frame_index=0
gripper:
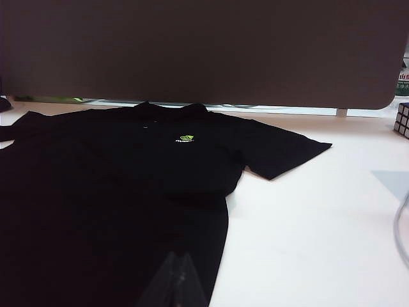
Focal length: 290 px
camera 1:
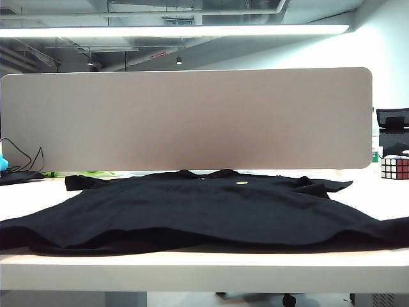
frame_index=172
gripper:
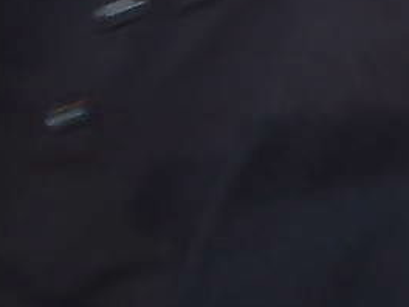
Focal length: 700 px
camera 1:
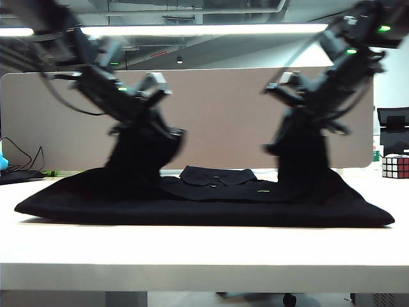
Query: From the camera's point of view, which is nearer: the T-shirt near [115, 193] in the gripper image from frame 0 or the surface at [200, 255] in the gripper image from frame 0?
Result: It looks like the surface at [200, 255] in the gripper image from frame 0 is nearer.
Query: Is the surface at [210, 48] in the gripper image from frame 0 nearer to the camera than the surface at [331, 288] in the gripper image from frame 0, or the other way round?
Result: The surface at [331, 288] in the gripper image from frame 0 is closer to the camera.
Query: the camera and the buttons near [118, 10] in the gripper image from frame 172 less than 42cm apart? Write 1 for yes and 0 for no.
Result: 1
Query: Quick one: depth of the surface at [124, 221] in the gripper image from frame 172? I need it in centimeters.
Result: 25.0cm.
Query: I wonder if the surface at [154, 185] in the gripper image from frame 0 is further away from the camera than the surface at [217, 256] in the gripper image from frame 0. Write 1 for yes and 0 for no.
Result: 1
